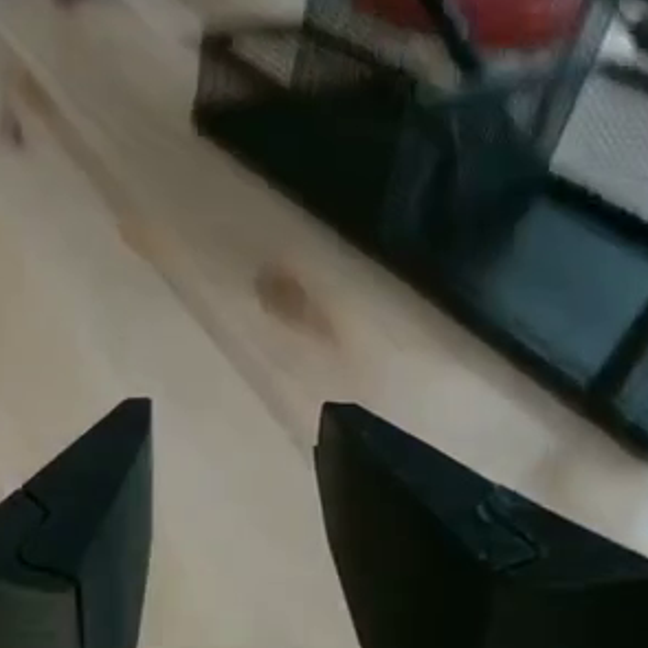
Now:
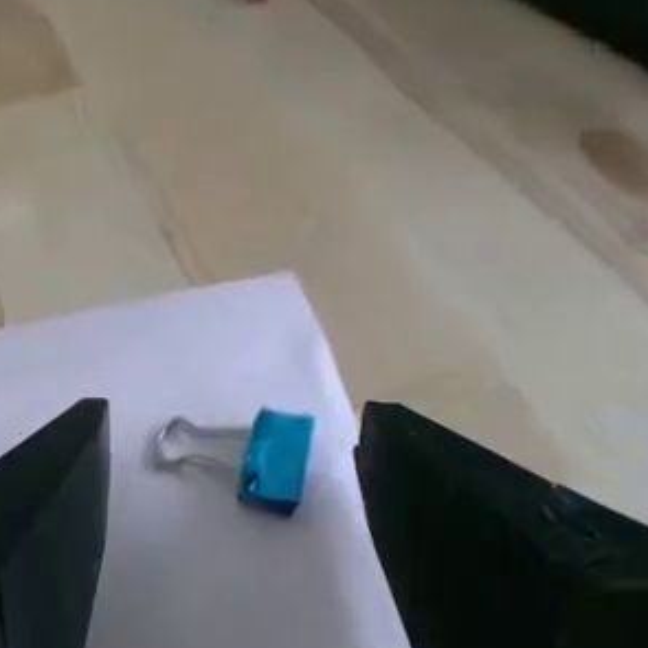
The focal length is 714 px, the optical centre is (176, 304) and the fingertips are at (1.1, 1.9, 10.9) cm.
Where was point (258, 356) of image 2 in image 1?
out of view
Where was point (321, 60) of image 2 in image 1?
[62, 202]
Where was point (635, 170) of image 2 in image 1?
[297, 308]
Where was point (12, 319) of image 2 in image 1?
out of view
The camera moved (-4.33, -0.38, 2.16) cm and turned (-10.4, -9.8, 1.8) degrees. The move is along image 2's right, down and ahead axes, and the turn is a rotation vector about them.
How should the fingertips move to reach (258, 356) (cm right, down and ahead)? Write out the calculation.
Same point in image 1: out of view, so can't triangulate
Depth ≈ 13.8 cm
Right of the camera = (x - centre x) · depth / focal length = (258 - 176) · 13.8 / 714 = 1.6 cm
Down from the camera = (y - centre y) · depth / focal length = (356 - 304) · 13.8 / 714 = 1.0 cm
From the fingertips = (right, down, depth) - fingertips = (1.6, 1.0, 13.8) - (1.1, 1.9, 10.9) = (0.5, -0.9, 2.9) cm
Is that point where the fingertips would close? no
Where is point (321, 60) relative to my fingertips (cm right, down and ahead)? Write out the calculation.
Same point in image 1: (62, 202)
Lens distortion: small
With the camera's turn undone = (62, 202) rotated by (10.4, 9.8, -1.8) degrees = (178, 69)
Parallax in x = 178 - 321 = -143 px
Pixels from centre = 178 - 176 = 2 px
Depth = (focal length · move right - pixels from centre · move ahead) / parallax = (714 · (-4.33) - 2 · 2.16) / (-143) = (-3091.62 - 4.32) / (-143) = -3095.94 / (-143) = 21.6 cm
Right of the camera = (x - centre x) · depth / focal length = (321 - 176) · 21.6 / 714 = 4.4 cm
Down from the camera = (y - centre y) · depth / focal length = (60 - 304) · 21.6 / 714 = -7.4 cm
From the fingertips = (right, down, depth) - fingertips = (4.4, -7.4, 21.6) - (1.1, 1.9, 10.9) = (3.3, -9.3, 10.7) cm
Is that point where the fingertips would close? no
